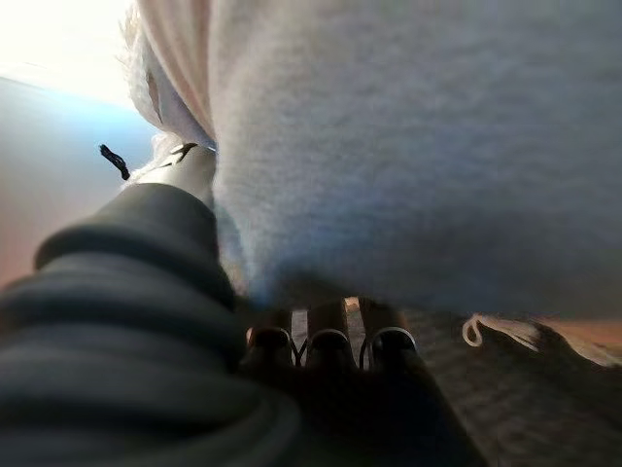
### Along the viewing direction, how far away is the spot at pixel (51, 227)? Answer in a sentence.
The scene depth at the spot at pixel (51, 227) is 19.5 inches.

